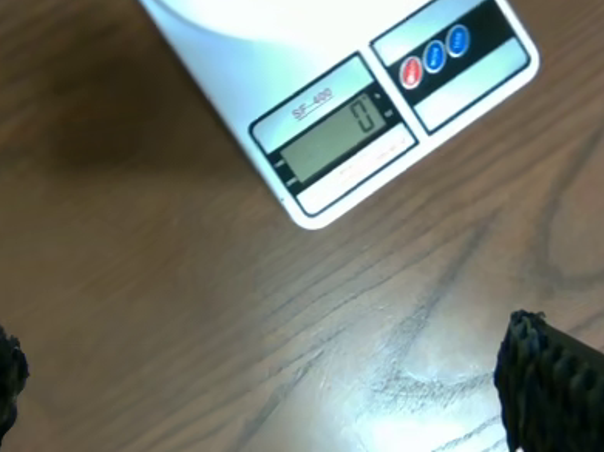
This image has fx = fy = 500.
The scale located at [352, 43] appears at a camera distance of 10 inches.
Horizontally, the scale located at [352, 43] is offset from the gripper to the right.
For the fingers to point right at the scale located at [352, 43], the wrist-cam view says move up.
